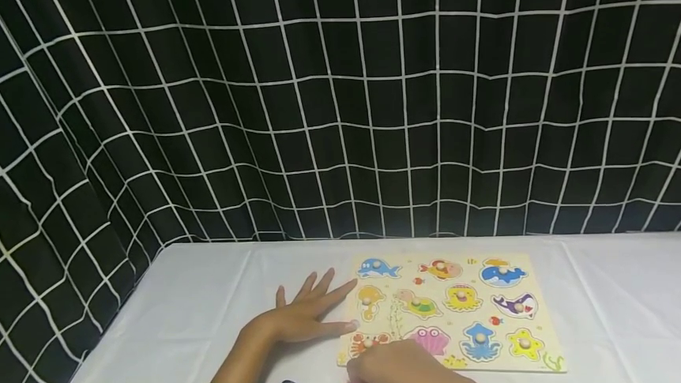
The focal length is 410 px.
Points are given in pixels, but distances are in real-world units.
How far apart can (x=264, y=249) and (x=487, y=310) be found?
40.8 cm

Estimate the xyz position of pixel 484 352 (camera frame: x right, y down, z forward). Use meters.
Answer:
(0.191, 0.236, 0.539)

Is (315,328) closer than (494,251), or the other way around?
(315,328)

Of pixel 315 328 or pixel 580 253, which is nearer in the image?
pixel 315 328

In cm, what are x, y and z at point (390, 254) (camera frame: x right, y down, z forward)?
(8.8, 12.1, 71.3)

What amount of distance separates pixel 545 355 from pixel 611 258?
9.39 inches

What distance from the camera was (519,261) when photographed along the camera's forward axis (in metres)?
0.656

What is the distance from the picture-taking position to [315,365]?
55.9 centimetres

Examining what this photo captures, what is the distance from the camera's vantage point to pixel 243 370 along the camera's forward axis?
493 millimetres

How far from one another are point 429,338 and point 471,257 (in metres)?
0.176

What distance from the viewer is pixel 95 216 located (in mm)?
606

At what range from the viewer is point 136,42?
58.0 cm

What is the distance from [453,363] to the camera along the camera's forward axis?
534 mm

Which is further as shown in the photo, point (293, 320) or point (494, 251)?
point (494, 251)

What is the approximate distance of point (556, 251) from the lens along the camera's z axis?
672mm

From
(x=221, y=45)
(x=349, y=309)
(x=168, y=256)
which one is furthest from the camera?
(x=168, y=256)

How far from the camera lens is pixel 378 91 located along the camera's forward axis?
0.574 m

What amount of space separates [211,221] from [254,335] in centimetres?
31.3

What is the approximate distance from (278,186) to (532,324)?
46.1cm

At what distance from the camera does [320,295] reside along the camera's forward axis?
0.661 meters

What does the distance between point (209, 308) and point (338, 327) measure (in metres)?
0.216

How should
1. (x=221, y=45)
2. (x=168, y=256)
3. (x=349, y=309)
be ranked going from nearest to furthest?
1. (x=221, y=45)
2. (x=349, y=309)
3. (x=168, y=256)

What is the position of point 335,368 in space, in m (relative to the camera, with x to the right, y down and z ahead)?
(-0.006, 0.258, 0.552)
